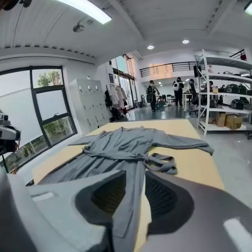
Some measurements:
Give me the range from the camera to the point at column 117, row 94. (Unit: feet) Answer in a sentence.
The point at column 117, row 94 has a depth from the camera of 11.3 ft.
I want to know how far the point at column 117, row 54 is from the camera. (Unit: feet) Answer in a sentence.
Measured from the camera, the point at column 117, row 54 is 7.8 ft away.
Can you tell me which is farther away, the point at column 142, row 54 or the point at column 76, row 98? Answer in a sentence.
Of the point at column 142, row 54 and the point at column 76, row 98, the more remote from the camera is the point at column 142, row 54.
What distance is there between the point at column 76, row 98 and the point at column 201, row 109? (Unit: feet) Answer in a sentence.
Measured point to point, the point at column 76, row 98 and the point at column 201, row 109 are 11.8 ft apart.
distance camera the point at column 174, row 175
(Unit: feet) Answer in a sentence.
The distance between the lens and the point at column 174, row 175 is 0.7 ft.
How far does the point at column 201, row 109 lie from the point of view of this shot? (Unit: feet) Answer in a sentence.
The picture puts the point at column 201, row 109 at a depth of 6.3 ft.
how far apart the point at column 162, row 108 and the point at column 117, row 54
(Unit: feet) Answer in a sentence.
The segment joining the point at column 162, row 108 and the point at column 117, row 54 has a length of 11.5 ft.
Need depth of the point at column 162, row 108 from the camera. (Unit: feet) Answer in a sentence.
The point at column 162, row 108 is at a depth of 14.5 ft.
